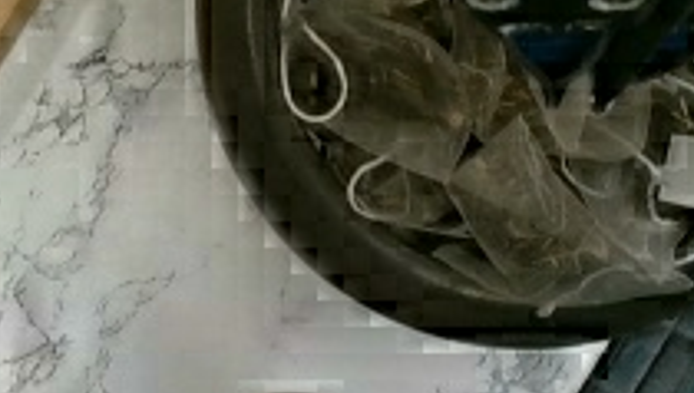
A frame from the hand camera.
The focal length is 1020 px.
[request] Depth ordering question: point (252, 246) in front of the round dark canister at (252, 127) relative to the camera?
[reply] No
